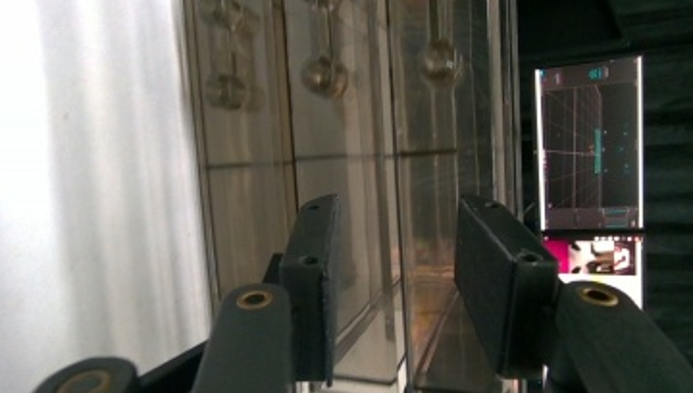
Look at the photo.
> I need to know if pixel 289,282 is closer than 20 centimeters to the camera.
yes
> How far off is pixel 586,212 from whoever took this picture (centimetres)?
137.5 centimeters
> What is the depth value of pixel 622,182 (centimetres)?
133.2 centimeters
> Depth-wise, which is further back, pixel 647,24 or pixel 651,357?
pixel 647,24
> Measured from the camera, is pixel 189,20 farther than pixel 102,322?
yes
